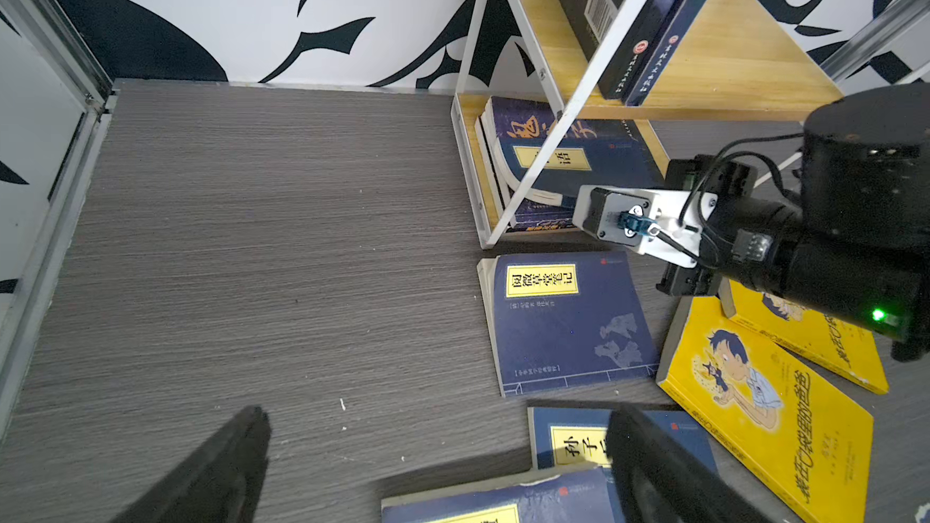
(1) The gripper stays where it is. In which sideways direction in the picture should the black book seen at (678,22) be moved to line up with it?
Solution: left
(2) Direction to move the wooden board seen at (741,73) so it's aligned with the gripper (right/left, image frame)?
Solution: left
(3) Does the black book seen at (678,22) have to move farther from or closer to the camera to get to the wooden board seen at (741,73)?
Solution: farther
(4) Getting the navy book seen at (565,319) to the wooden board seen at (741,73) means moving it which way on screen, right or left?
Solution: right
